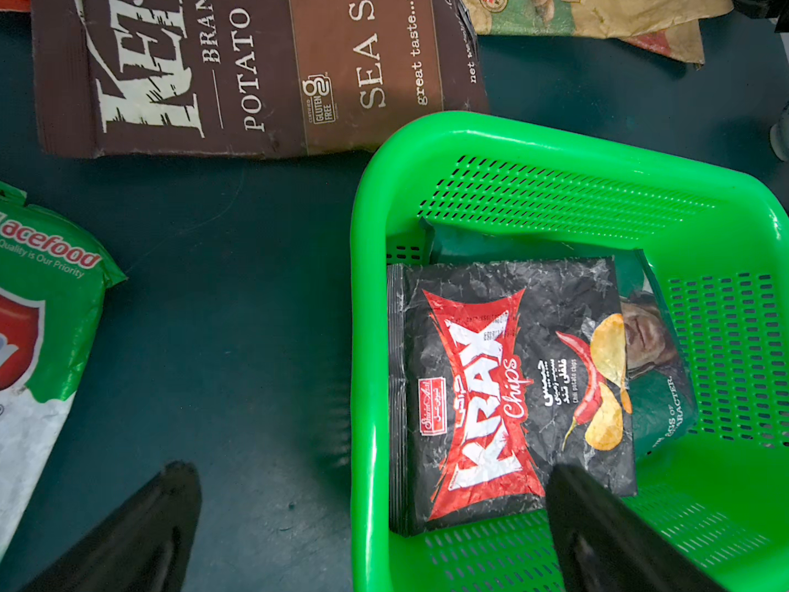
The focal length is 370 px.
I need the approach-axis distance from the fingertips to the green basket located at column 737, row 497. 12.3 centimetres
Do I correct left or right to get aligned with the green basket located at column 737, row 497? Right
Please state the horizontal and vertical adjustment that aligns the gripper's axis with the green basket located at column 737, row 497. 28.5 centimetres right / 18.7 centimetres down
